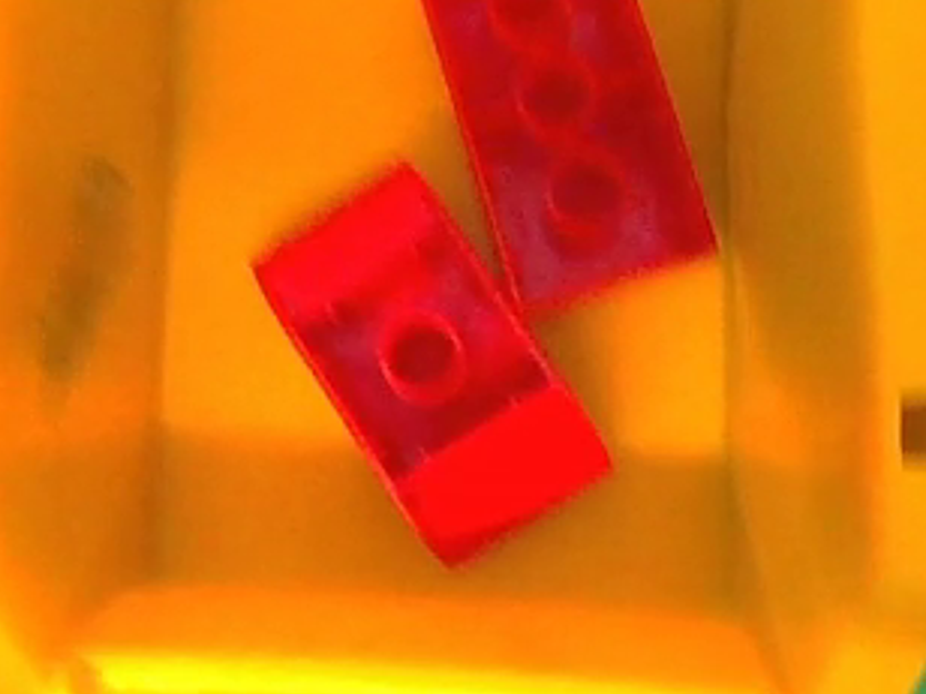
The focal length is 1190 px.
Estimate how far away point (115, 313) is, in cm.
19.6
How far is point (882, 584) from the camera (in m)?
0.12
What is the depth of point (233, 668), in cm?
16.8
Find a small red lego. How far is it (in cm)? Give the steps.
Location: (422, 353)
Edge pixels: (347, 422), (511, 311)
Span in the image = sqrt((511 - 347)^2 + (422 - 311)^2) = 198 px
Actual span ≈ 3.1 cm
Distance = focal length * actual span / span in the image = 1190 * 3.1 / 198 = 18.6 cm
